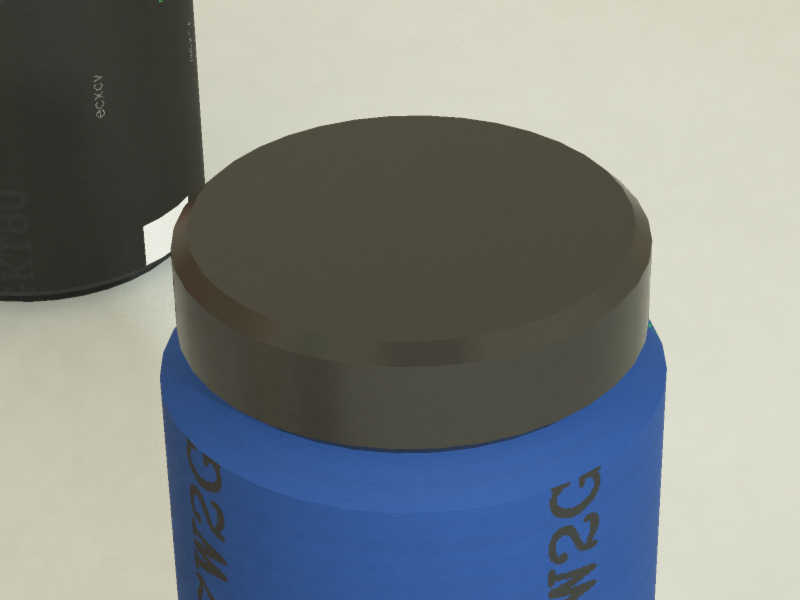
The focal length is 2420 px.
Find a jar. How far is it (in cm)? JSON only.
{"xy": [413, 371], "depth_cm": 26.4}
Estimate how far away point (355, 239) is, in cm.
28.3
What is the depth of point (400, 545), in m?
0.273
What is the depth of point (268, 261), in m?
0.279
